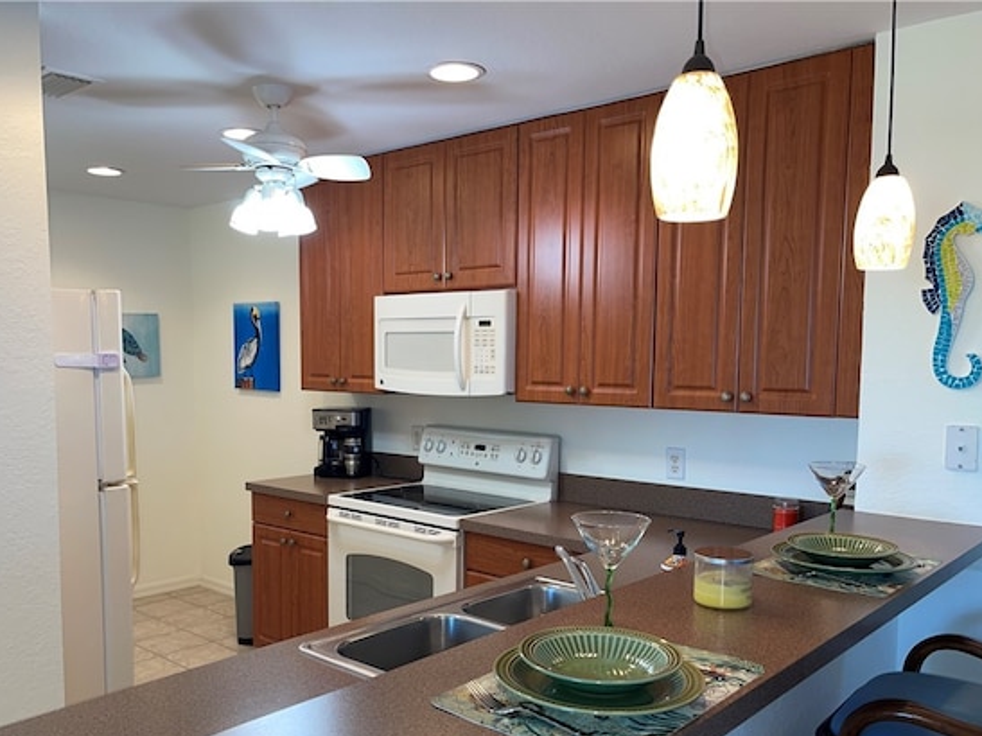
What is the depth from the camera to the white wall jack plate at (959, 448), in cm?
220.7
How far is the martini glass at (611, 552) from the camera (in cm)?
139.8
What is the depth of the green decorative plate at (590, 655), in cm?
120.5
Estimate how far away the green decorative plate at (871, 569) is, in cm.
177.4
